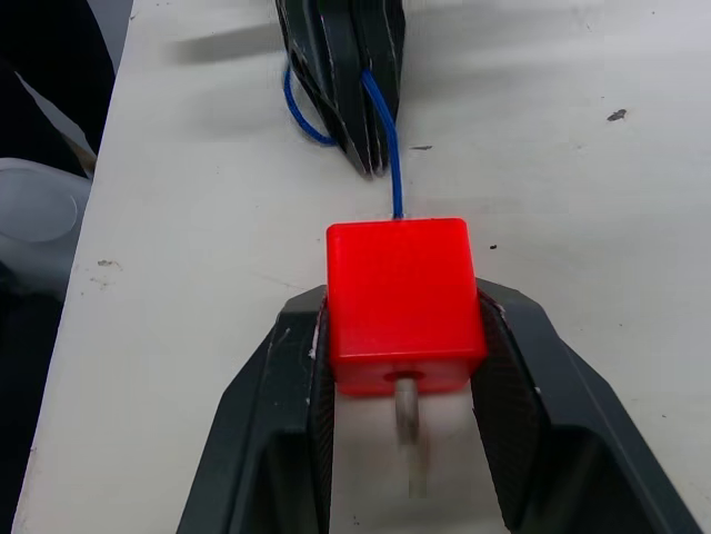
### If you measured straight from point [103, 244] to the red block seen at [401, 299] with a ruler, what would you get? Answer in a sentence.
The vector from point [103, 244] to the red block seen at [401, 299] has a length of 3.5 in.

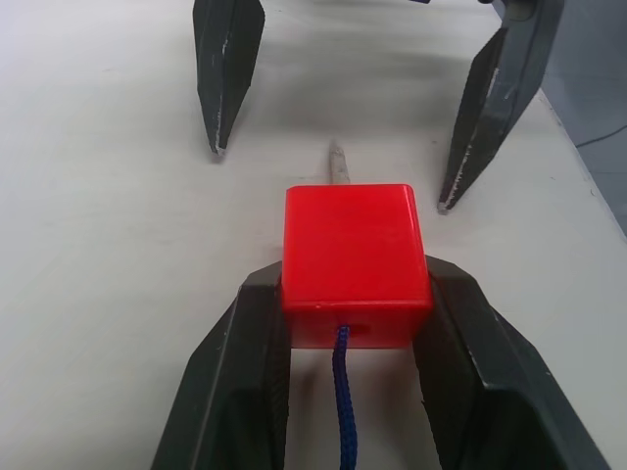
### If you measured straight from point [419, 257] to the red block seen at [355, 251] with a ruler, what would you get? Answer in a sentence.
The vector from point [419, 257] to the red block seen at [355, 251] has a length of 0.5 in.

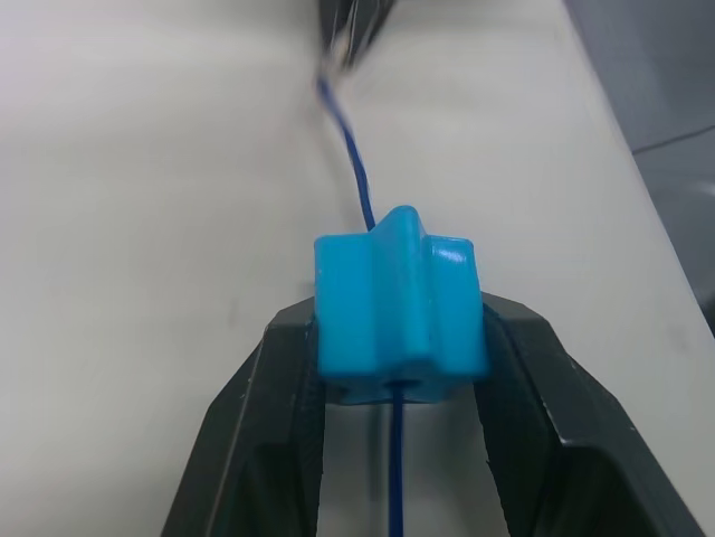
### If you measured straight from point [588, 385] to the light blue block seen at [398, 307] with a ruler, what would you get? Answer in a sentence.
The vector from point [588, 385] to the light blue block seen at [398, 307] has a length of 1.2 in.

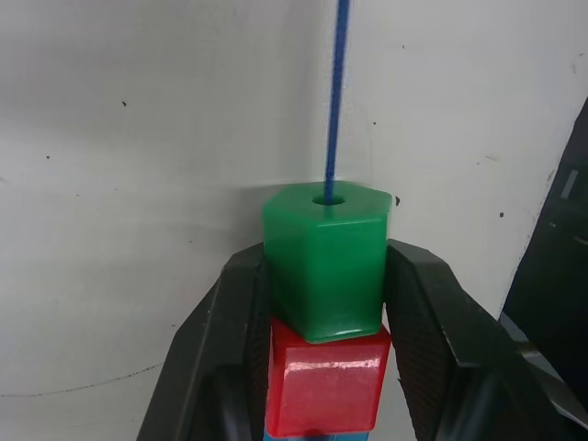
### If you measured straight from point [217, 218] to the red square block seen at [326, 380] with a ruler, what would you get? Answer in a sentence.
The vector from point [217, 218] to the red square block seen at [326, 380] has a length of 2.1 in.

